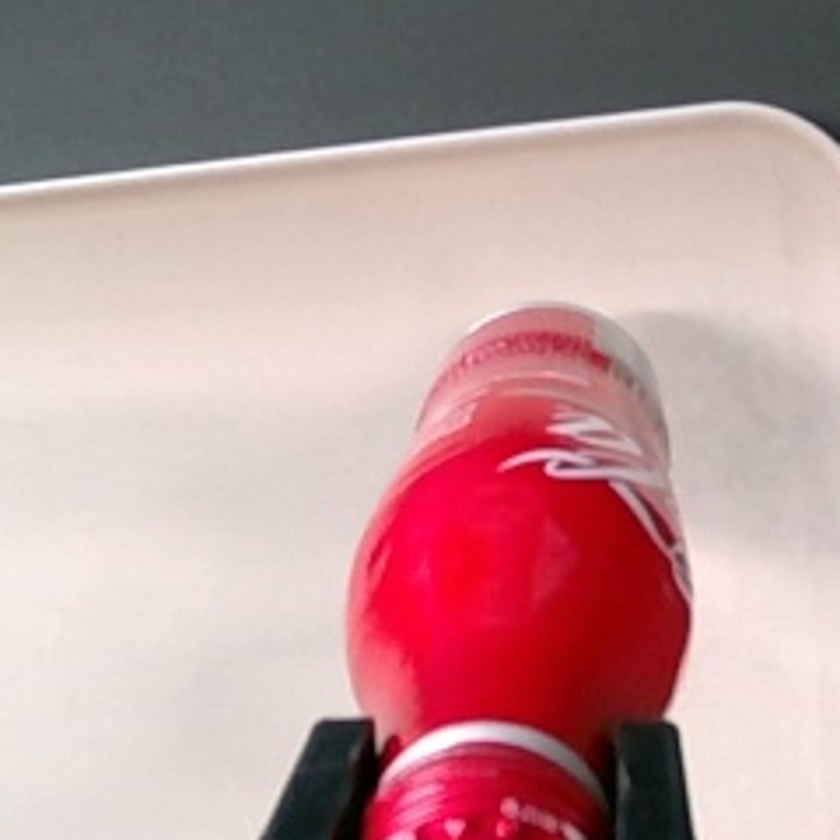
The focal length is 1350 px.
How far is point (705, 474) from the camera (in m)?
0.322
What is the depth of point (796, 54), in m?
0.311
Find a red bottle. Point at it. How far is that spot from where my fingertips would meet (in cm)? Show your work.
Where the fingertips would meet: at (477, 798), depth ≈ 15.5 cm
Red bottle: at (519, 575), depth ≈ 15.4 cm
Ahead = object depth − fingertip depth = 15.4 − 15.5 = -0.1 cm
Right of the fingertips ≈ 0.5 cm
Down from the fingertips ≈ -2.6 cm
Straight-line distance = √(ahead² + right² + down²) = √((-0.1)² + 0.5² + (-2.6)²) = 2.6 cm
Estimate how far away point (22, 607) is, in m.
0.361
